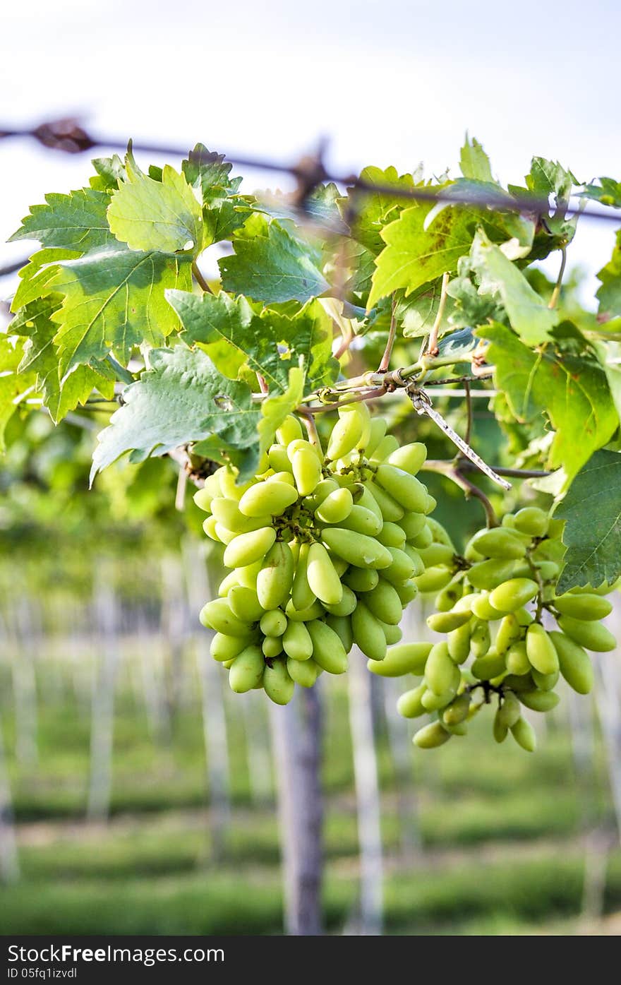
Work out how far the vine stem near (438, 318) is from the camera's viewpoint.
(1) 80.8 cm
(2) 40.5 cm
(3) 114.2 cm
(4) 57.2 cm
(1)

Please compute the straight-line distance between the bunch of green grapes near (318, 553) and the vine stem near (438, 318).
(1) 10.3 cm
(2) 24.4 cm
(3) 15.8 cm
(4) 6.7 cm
(3)

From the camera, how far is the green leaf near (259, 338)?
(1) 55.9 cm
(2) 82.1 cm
(2)

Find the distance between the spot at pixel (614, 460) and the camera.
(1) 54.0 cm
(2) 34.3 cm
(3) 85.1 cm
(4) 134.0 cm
(3)

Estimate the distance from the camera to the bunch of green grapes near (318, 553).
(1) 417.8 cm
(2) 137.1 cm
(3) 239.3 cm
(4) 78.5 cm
(4)

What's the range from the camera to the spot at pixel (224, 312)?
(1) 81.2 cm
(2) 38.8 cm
(1)

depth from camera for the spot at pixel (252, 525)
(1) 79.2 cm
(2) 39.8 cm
(1)

